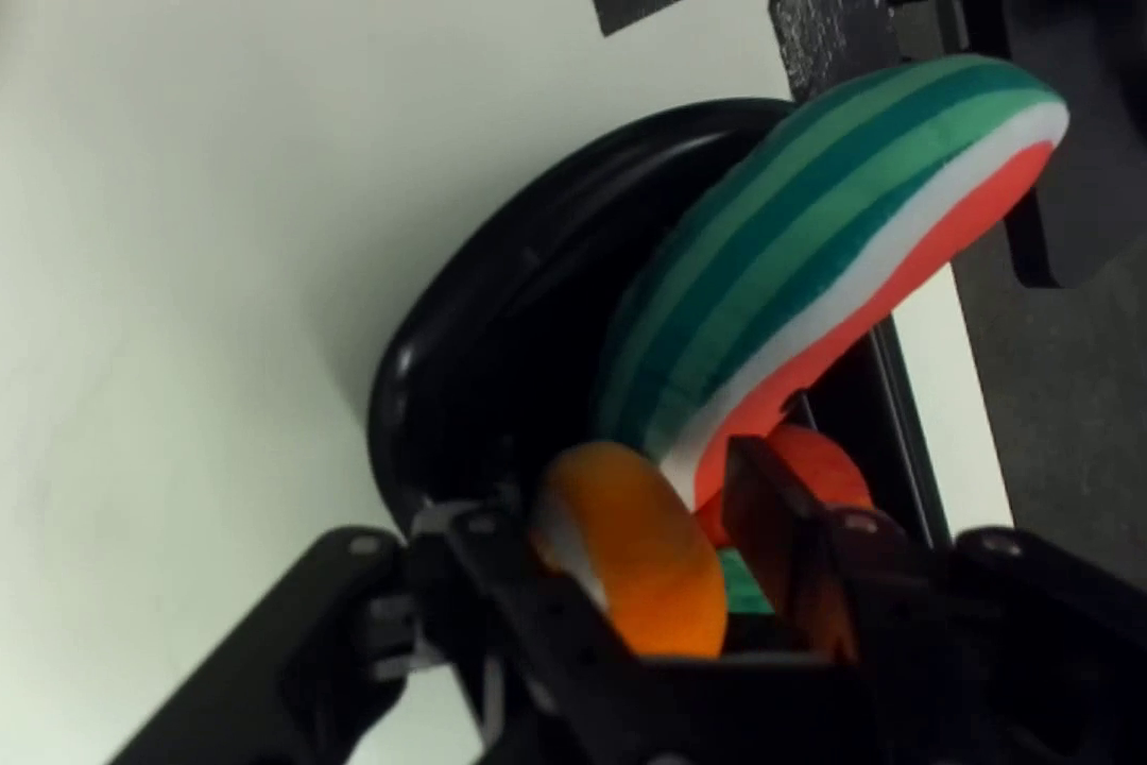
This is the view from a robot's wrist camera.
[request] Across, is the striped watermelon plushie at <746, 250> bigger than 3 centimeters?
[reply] Yes.
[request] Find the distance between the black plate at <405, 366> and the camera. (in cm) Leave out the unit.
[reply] 16.1
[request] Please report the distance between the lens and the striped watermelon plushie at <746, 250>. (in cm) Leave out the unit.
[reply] 15.7
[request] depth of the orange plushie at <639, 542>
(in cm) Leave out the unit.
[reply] 15.2
